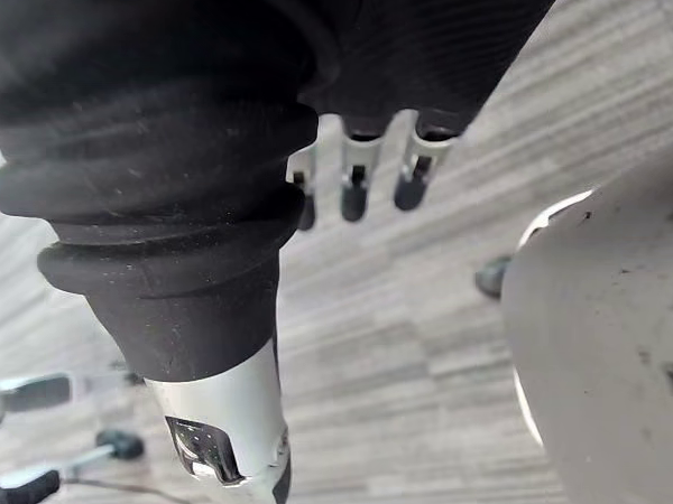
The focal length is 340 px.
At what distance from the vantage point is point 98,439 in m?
0.763

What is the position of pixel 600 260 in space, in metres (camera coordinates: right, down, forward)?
(0.095, 0.003, 0.123)

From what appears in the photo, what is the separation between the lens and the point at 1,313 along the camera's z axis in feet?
3.061

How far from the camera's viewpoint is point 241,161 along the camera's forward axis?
0.052 m

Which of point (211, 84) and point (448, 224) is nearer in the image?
point (211, 84)

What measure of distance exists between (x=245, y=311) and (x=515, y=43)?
0.296ft

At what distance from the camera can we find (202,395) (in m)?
0.068

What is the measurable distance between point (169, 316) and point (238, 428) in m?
0.032

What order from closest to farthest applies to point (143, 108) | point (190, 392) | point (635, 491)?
1. point (143, 108)
2. point (190, 392)
3. point (635, 491)

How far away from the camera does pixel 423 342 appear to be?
55.3cm

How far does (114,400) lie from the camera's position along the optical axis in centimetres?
75.7

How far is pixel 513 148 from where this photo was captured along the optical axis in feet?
1.686

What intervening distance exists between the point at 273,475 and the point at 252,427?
1.9 centimetres

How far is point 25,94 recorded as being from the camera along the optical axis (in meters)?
0.041

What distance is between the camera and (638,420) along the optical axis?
10.3 cm

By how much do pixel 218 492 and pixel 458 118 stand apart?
127 millimetres

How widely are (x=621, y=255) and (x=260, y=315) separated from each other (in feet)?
0.392

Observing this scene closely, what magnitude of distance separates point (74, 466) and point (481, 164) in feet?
3.642

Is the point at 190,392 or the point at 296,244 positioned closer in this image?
the point at 190,392

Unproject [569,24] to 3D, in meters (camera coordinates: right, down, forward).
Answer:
(0.333, -0.327, 0.499)

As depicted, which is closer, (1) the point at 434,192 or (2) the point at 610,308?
(2) the point at 610,308

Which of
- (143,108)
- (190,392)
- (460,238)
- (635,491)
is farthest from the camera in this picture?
(460,238)

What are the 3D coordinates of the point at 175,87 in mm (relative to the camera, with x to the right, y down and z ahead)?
(-21, -22, 45)
